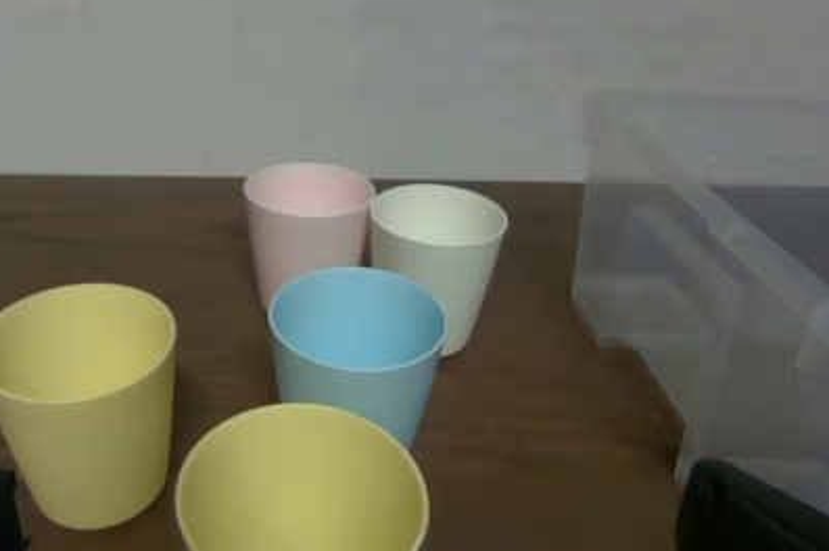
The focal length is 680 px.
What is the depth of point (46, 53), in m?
0.541
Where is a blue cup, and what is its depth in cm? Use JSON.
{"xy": [358, 320], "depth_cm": 32.2}
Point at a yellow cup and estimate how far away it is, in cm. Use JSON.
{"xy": [74, 349], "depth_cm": 29.4}
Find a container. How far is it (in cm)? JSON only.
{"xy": [788, 268], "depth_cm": 24.5}
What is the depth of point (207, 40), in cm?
54.2
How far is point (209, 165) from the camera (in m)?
0.597
